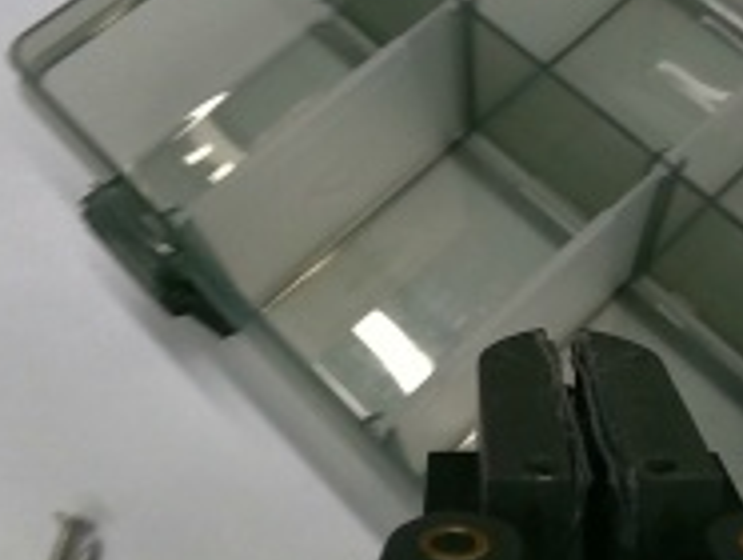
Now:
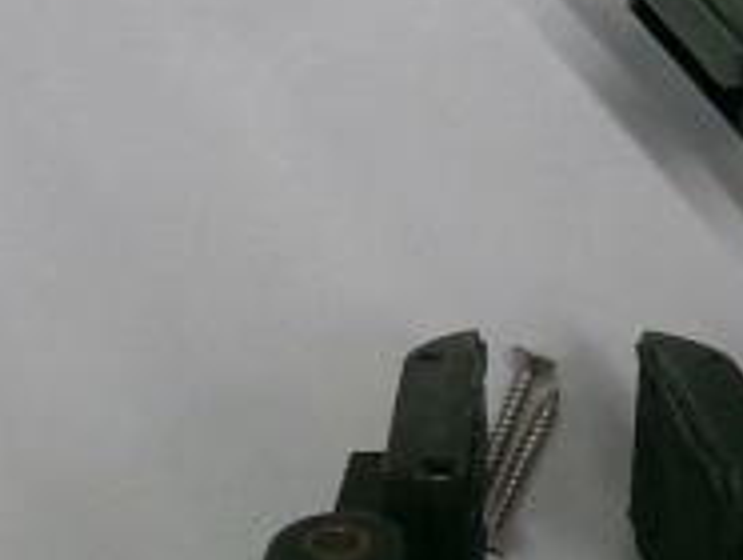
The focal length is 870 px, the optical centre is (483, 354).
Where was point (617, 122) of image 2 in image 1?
[149, 336]
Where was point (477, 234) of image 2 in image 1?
[43, 431]
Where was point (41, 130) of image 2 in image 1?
out of view
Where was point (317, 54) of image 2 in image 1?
out of view
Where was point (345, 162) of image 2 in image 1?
out of view
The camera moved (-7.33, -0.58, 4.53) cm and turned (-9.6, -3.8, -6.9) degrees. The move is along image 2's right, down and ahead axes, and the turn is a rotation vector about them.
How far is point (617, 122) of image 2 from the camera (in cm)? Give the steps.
In image 1: (149, 336)
Lens distortion: small
Corrected for the turn = (149, 336) rotated by (9.6, 3.8, 6.9) degrees = (221, 154)
Disparity in x = 221 - 617 = -396 px
Pixels from centre = 221 - 483 = -262 px
Depth = (focal length * move right - pixels from centre * move ahead) / disparity = (870 * (-7.33) - (-262) * 4.53) / (-396) = (-6377.1 - (-1186.86)) / (-396) = -5190.24 / (-396) = 13.1 cm
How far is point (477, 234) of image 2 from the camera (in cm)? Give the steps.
In image 1: (43, 431)
Lens distortion: small
Corrected for the turn = (43, 431) rotated by (9.6, 3.8, 6.9) degrees = (114, 236)
Disparity in x = 114 - 477 = -363 px
Pixels from centre = 114 - 483 = -369 px
Depth = (focal length * move right - pixels from centre * move ahead) / disparity = (870 * (-7.33) - (-369) * 4.53) / (-363) = (-6377.1 - (-1671.57)) / (-363) = -4705.53 / (-363) = 13.0 cm
